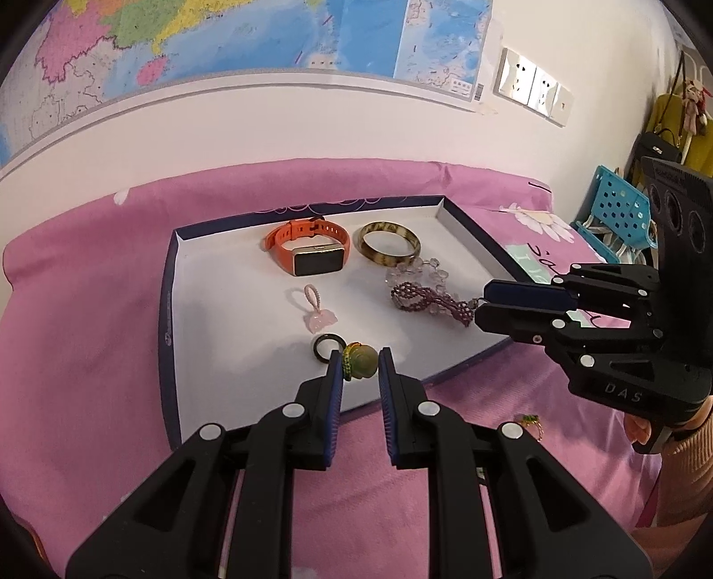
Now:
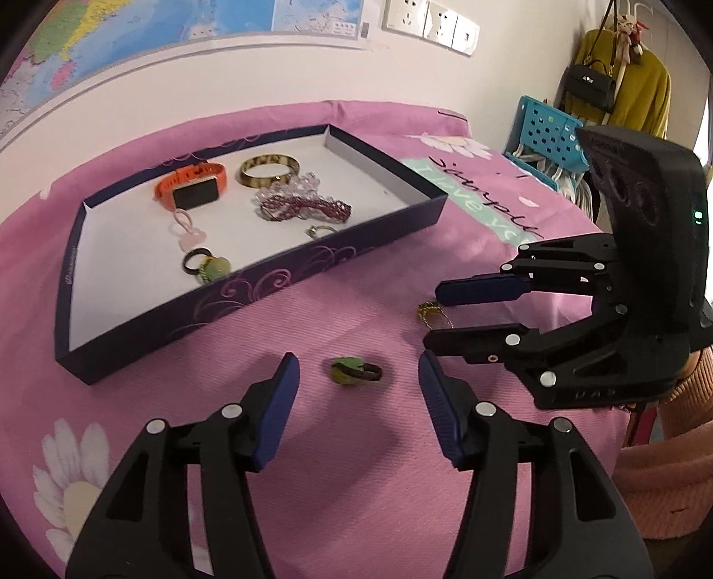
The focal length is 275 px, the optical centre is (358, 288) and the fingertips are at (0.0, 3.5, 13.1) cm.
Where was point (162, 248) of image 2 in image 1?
[283, 320]
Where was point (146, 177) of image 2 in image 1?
[255, 221]
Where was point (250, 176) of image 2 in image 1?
[374, 249]
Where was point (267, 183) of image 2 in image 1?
[392, 262]
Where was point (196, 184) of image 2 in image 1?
[322, 252]
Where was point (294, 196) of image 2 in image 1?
[424, 287]
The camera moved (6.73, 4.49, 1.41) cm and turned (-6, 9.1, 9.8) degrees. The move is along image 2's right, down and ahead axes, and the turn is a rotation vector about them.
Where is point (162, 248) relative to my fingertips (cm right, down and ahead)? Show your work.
Same point in image 1: (283, 320)
Lens distortion: too large to triangulate
Estimated depth: about 16.5 cm
Right of the camera: about -14.6 cm
Down from the camera: about -2.9 cm
From the fingertips = (right, down, depth) - fingertips = (-14.6, -2.9, 16.5) - (0.0, 3.5, 13.1) = (-14.6, -6.4, 3.4) cm
Between the fingers? no
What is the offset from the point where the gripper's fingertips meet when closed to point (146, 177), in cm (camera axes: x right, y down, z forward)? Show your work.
Same point in image 1: (255, 221)
Lens distortion: too large to triangulate
Estimated depth: about 19.2 cm
Right of the camera: about -20.8 cm
Down from the camera: about -10.8 cm
From the fingertips = (right, down, depth) - fingertips = (-20.8, -10.8, 19.2) - (0.0, 3.5, 13.1) = (-20.8, -14.3, 6.1) cm
Between the fingers? no
